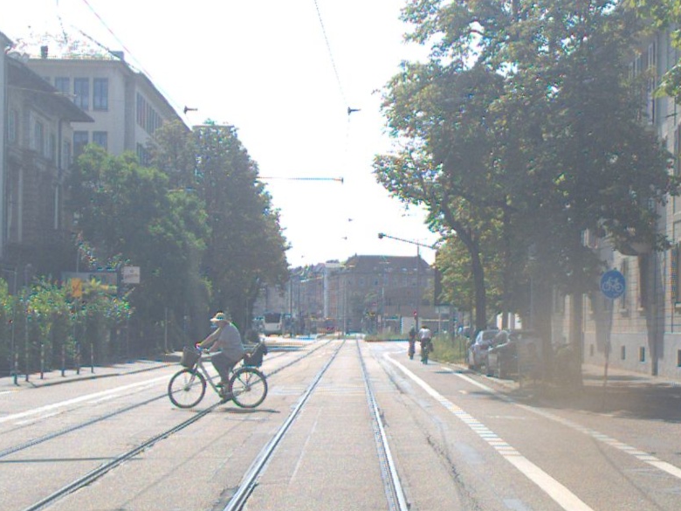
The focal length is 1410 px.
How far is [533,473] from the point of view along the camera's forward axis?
1500 cm

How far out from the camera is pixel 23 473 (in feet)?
47.9

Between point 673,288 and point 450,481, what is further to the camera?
point 673,288

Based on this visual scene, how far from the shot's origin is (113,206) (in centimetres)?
7813

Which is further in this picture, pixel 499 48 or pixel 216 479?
pixel 499 48

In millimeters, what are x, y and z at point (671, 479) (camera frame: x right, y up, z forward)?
(3499, -2246, 14650)

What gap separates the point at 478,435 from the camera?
20251 mm

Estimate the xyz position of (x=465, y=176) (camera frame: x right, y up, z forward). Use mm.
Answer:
(3608, 2170, 40605)

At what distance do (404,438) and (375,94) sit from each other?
76.4ft

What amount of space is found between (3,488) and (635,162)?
2179 centimetres

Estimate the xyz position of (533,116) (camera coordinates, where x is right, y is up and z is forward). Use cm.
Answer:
(465, 317, 3391)

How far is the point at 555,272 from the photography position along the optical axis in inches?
1315

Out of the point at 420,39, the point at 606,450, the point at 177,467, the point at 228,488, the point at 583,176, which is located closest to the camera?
the point at 228,488

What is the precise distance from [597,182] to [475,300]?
3162cm

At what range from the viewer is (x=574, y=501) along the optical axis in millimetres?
12545

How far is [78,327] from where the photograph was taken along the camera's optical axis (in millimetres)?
55774

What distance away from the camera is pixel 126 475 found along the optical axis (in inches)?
563

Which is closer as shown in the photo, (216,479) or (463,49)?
(216,479)

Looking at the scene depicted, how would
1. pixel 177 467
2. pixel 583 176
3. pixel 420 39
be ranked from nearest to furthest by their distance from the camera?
1. pixel 177 467
2. pixel 583 176
3. pixel 420 39

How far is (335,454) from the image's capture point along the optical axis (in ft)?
55.4

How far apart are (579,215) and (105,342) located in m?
30.6

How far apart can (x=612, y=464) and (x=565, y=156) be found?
16397 millimetres

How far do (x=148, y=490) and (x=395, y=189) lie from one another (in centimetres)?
4412
